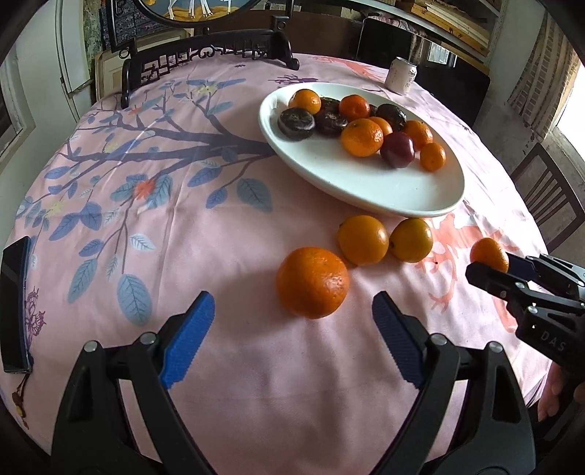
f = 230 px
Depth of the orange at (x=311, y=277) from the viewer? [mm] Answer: Somewhere near 118 millimeters.
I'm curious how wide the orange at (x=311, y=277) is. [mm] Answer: I'd estimate 43 millimeters.
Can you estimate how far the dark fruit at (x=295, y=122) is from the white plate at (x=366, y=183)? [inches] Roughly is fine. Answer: Roughly 4 inches.
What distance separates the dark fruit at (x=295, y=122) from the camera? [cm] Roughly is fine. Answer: Roughly 21 centimeters.
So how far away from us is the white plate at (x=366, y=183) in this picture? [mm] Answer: The depth is 206 millimeters.
